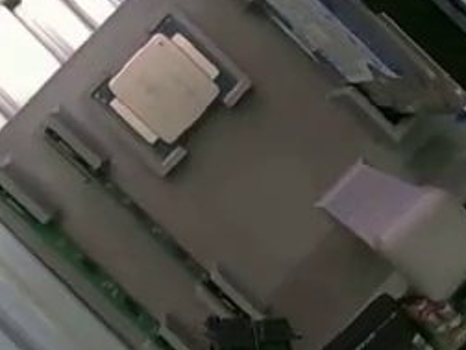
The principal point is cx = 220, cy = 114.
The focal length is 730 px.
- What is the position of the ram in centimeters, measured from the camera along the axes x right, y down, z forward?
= (-6.4, 7.3, 35.7)
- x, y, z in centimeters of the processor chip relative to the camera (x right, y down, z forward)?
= (-2.8, -1.4, 35.4)
